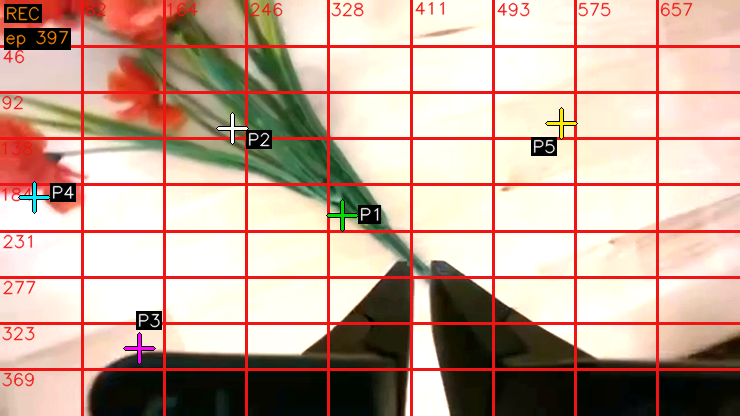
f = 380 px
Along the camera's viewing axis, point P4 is 17 centimetres out.
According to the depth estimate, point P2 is 18 centimetres from the camera.
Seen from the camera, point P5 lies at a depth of 21 centimetres.
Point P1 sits 19 centimetres from the camera.
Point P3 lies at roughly 19 centimetres from the camera.
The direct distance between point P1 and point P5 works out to 13 centimetres.
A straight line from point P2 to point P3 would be 12 centimetres long.
